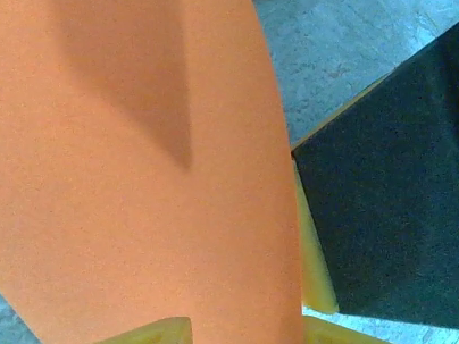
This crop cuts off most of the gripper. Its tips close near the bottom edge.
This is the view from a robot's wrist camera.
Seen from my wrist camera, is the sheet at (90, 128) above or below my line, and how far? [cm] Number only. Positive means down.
-2.9
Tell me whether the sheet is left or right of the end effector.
left
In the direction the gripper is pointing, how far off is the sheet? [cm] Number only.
5.1
